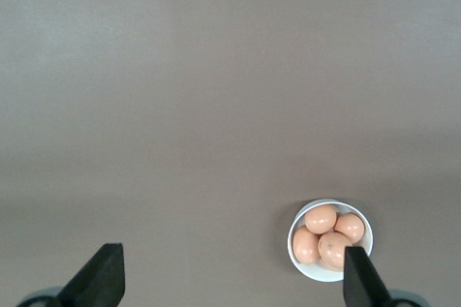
**Question:** If the gripper slid straight sideways into the orange-brown egg located at column 303, row 241, which side of the orange-brown egg located at column 303, row 241, as the camera sees it, would not take the hit, right or left?
a: right
b: left
**Answer:** a: right

**Question:** Which image half, left or right, should the arm drop a lid in so it is on the other side from the orange-brown egg located at column 303, row 241?
a: left
b: right
**Answer:** a: left

